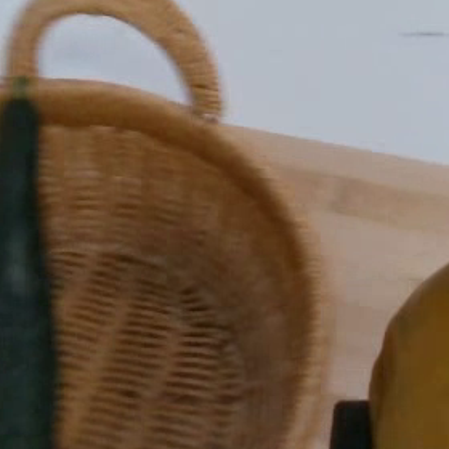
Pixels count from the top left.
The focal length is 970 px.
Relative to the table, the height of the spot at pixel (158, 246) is 0.02 metres.
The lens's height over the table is 0.40 metres.
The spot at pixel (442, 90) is 0.00 metres above the table.
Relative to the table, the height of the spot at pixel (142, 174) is 0.04 metres.
